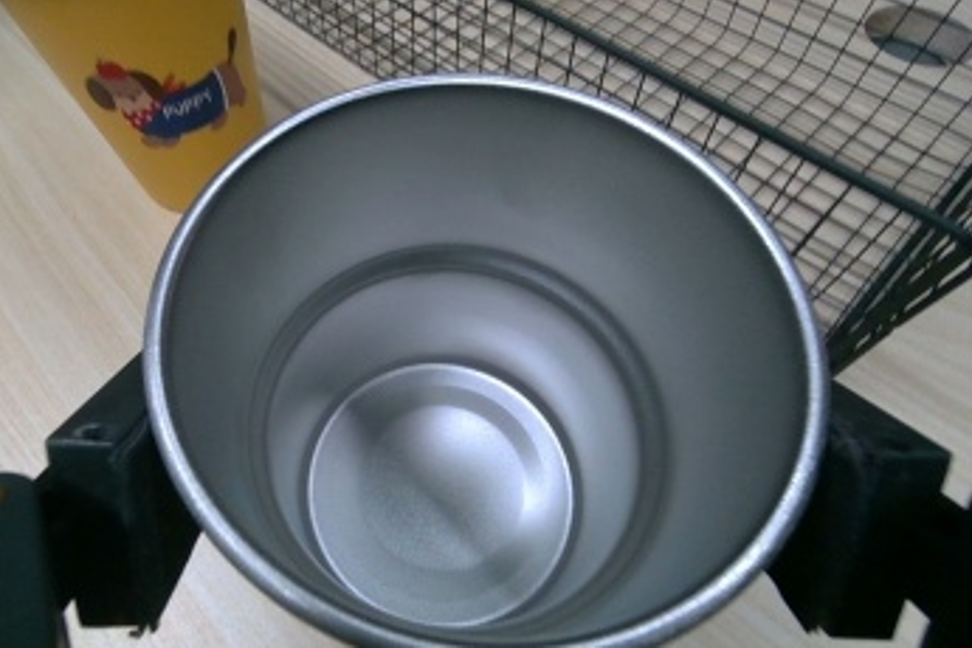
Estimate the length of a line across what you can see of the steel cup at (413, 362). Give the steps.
Physical span ~ 6.4 cm
Endpoints: (145, 362), (821, 362)
Span in the image = 821 - 145 = 676 px
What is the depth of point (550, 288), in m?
0.099
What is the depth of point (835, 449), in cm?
6.3
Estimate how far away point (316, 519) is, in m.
0.108
